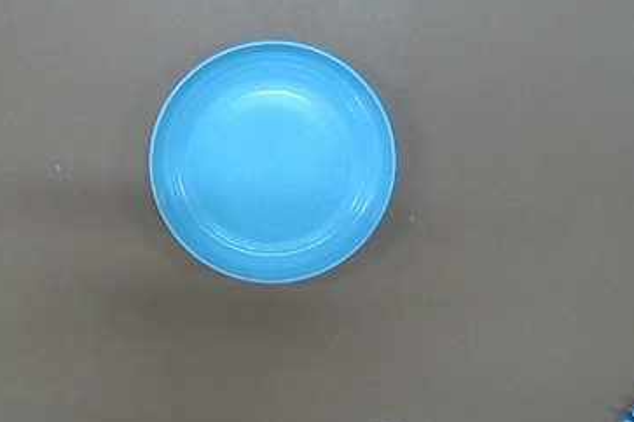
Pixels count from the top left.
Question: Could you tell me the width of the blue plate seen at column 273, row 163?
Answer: 20 cm, roughly.

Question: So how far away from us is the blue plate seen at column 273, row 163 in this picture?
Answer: About 56 cm.

